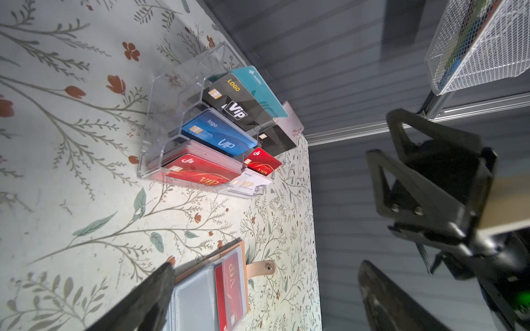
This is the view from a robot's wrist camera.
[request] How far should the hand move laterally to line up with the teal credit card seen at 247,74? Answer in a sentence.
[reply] For the fingers to line up with the teal credit card seen at 247,74, the hand should shift 1.3 cm left.
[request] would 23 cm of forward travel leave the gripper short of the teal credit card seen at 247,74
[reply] No.
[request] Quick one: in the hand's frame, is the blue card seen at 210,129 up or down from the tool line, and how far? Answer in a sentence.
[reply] The gripper's vertical error to the blue card seen at 210,129, expressed in its own frame, is 3.5 cm up.
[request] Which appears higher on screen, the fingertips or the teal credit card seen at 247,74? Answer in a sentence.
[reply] In the shot, the teal credit card seen at 247,74 appears higher than the fingertips.
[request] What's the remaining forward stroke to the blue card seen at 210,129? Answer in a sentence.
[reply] The blue card seen at 210,129 lies ahead of the gripper tips, along the gripper axis, by 12.1 cm.
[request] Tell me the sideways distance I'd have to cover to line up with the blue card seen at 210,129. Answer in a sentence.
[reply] The off-center distance of the blue card seen at 210,129 from the gripper centerline is 5.2 cm left.
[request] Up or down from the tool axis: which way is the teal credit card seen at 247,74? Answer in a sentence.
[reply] To aim directly at the teal credit card seen at 247,74, the end effector must shift, in its own frame, up.
